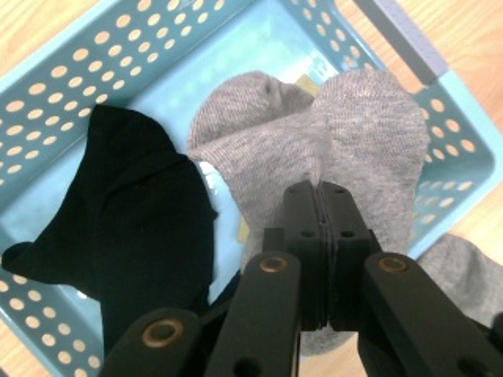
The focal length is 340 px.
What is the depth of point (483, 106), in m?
0.274
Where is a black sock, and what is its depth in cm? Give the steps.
Position in the image: (135, 204)
Endpoints: (65, 197), (207, 285)
Size in the image = sqrt((207 - 65)**2 + (285 - 197)**2) = 167 px
Physical size ~ 12.0 cm
Depth = focal length * physical size / size in the image = 340 * 12.0 / 167 = 24.4 cm
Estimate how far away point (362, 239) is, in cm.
7.9
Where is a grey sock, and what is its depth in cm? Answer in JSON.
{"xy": [357, 134], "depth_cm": 11.3}
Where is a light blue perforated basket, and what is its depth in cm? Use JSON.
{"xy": [27, 87], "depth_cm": 18.2}
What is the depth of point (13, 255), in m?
0.232
